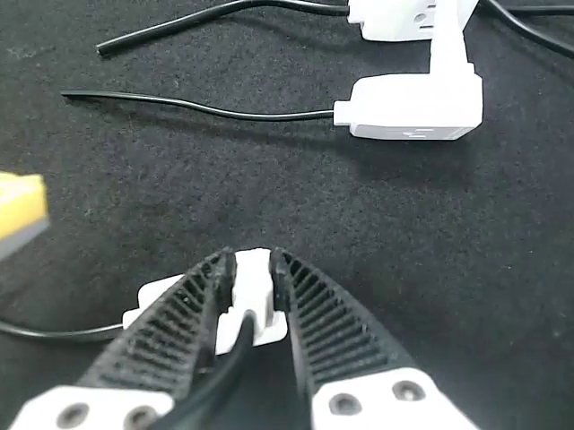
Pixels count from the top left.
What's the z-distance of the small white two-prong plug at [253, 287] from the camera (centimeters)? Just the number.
12.4
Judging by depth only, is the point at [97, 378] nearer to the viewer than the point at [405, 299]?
yes
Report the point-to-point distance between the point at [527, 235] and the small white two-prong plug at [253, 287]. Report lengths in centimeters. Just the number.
11.6
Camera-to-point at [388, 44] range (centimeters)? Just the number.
19.8
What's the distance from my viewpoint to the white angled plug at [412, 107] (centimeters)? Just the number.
15.8
